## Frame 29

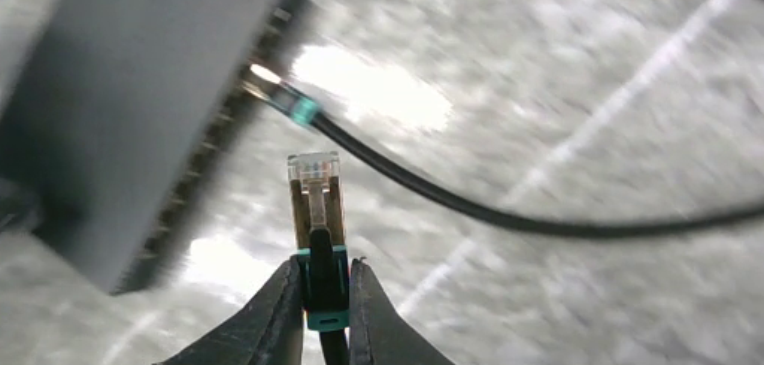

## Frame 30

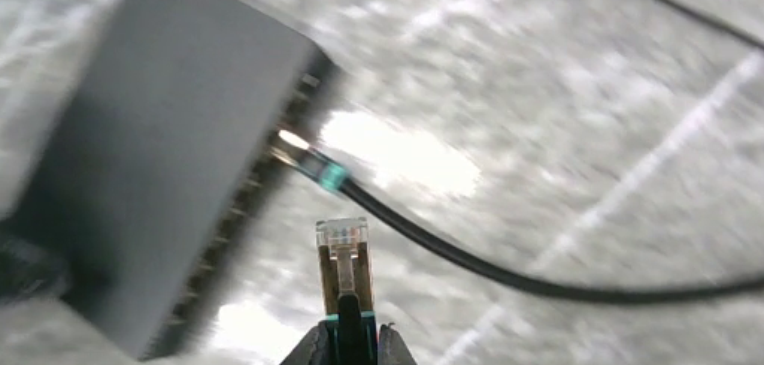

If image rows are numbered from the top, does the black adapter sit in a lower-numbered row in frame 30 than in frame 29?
no
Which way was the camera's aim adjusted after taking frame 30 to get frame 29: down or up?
down
